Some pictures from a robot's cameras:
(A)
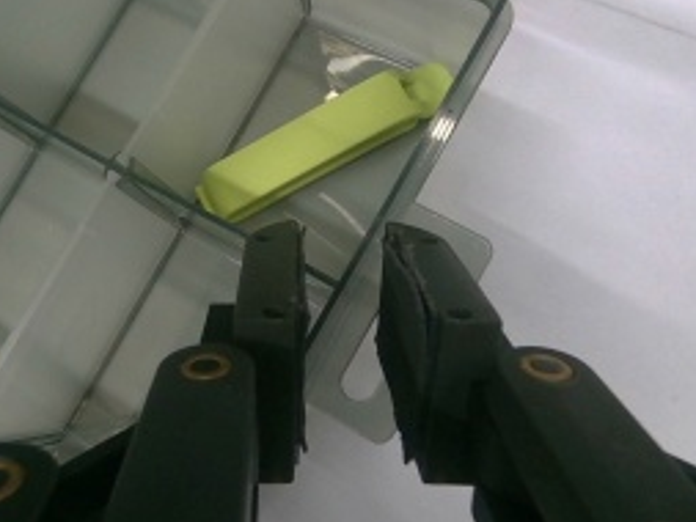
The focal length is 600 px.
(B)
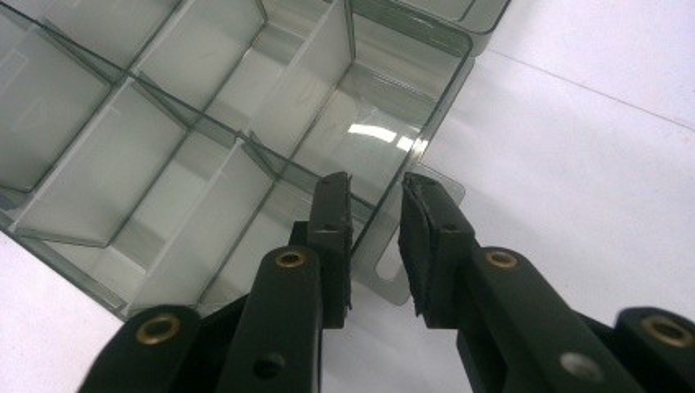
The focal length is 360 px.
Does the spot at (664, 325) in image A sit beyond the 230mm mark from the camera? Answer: Nope.
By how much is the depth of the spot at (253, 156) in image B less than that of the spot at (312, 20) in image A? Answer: 35mm.
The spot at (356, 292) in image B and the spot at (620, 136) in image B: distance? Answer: 123mm.
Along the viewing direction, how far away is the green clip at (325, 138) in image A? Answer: 138mm.
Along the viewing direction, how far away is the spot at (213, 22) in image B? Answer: 142mm.
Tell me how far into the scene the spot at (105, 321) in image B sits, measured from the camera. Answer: 144mm.
